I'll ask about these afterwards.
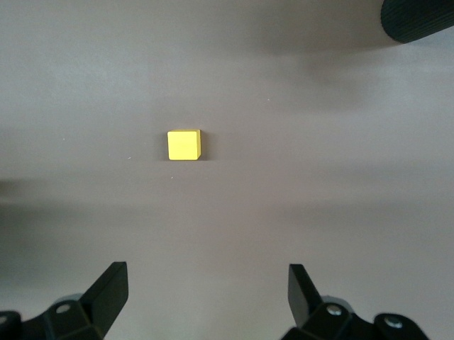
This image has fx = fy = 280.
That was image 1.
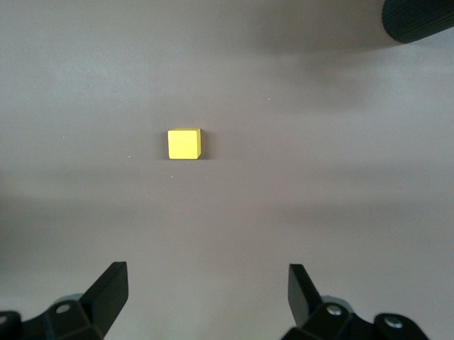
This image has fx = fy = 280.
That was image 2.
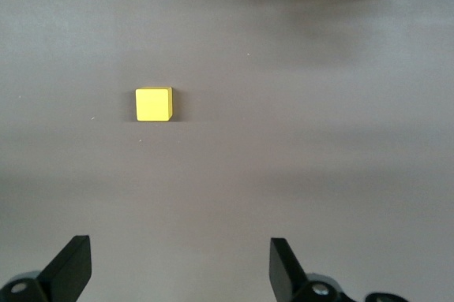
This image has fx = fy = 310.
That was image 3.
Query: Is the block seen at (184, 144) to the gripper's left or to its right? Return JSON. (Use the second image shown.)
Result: {"answer": "left"}
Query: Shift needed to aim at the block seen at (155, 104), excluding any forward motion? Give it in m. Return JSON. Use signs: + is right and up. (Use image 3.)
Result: {"right_m": -0.060, "up_m": 0.070}
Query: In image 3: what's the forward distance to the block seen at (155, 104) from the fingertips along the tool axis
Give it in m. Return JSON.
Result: {"answer_m": 0.318}
